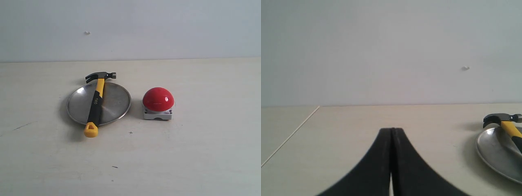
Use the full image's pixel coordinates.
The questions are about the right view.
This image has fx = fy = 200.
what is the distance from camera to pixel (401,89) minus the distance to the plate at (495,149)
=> About 0.212 meters
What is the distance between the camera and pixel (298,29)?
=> About 0.589 meters
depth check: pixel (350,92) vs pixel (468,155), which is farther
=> Pixel (350,92)
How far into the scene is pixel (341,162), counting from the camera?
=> About 0.438 meters
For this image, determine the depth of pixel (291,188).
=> About 0.382 meters
